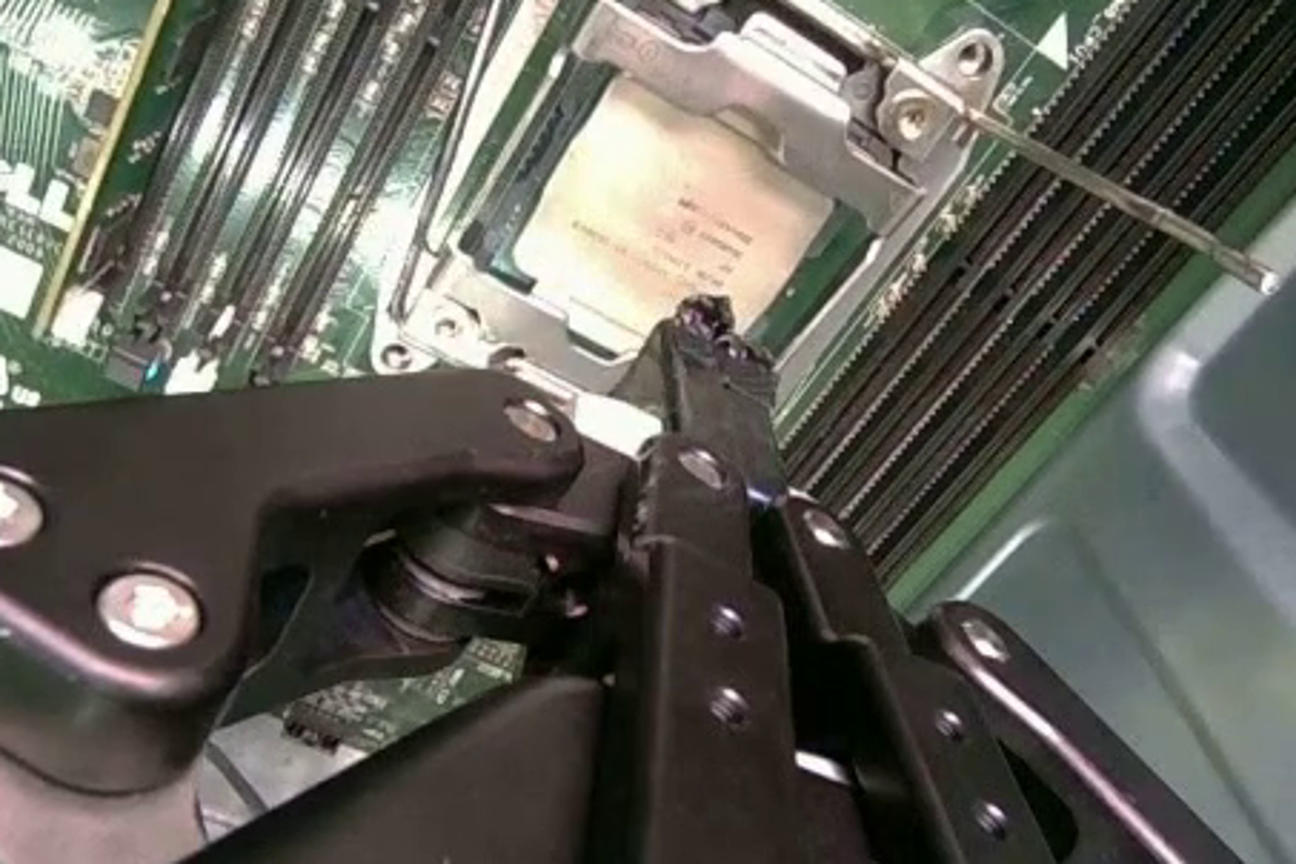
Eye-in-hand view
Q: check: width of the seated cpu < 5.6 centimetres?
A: yes
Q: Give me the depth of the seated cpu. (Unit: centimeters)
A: 18.5 centimetres
